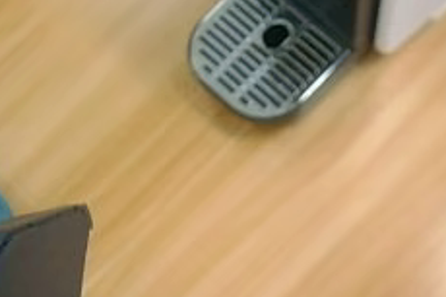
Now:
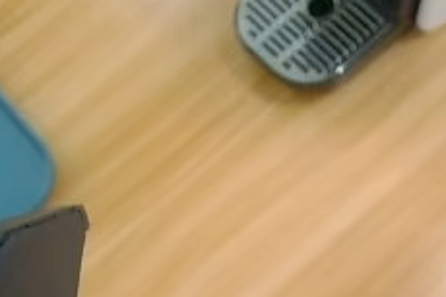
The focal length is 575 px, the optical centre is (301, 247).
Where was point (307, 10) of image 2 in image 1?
[262, 41]
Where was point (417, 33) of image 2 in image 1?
[376, 56]
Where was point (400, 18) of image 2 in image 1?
[356, 45]
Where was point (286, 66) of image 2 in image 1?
[243, 102]
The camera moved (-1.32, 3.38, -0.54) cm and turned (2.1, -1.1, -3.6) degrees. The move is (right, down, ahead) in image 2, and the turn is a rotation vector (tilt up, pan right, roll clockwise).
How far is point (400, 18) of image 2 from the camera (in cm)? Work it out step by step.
Match in image 1: (356, 45)
Lens distortion: small
With the camera's turn undone = (356, 45) rotated by (-2.1, 1.1, 3.6) degrees = (378, 72)
Parallax in y = 72 - 18 = 54 px
Pixels from centre = 72 - 247 = -175 px
Depth = (focal length · move down - pixels from centre · move ahead) / parallax = (575 · 3.38 - (-175) · (-0.54)) / 54 = (1943.5 - 94.5) / 54 = 1849 / 54 = 34.2 cm
